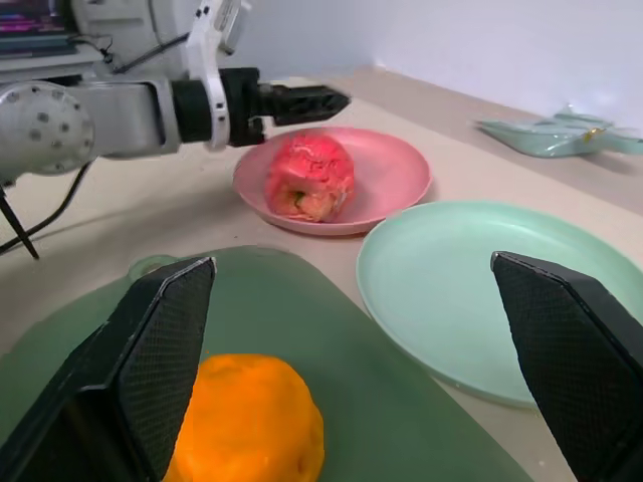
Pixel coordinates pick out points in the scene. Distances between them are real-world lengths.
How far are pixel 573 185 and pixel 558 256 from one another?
0.522 ft

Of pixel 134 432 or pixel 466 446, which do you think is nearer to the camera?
pixel 134 432

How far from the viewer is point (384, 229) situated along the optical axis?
0.313 meters

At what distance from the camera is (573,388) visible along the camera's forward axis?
0.229ft

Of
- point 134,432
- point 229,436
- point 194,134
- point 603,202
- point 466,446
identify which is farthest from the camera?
point 603,202

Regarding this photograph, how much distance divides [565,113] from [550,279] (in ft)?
2.002

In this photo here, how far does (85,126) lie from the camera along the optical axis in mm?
254

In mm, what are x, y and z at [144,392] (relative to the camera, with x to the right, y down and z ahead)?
(-28, 24, 63)

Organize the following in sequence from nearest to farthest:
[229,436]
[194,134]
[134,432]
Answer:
1. [134,432]
2. [229,436]
3. [194,134]

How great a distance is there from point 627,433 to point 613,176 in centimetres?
47.0

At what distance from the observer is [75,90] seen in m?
0.251

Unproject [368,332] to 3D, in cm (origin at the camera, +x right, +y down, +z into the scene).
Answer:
(3.1, 5.9, 25.2)

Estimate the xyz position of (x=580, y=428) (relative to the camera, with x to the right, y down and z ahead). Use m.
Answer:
(0.045, 0.033, 0.068)

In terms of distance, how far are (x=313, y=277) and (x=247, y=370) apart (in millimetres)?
138

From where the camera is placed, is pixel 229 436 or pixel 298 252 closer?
pixel 229 436

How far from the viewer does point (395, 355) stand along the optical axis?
0.778 ft

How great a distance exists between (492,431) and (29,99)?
1.043 feet

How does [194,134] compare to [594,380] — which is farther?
[194,134]

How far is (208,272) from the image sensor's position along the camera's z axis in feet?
0.306

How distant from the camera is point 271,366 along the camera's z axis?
0.165 metres

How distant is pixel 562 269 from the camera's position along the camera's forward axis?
7.8 cm

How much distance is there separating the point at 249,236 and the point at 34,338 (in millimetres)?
166

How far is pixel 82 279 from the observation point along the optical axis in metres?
0.294
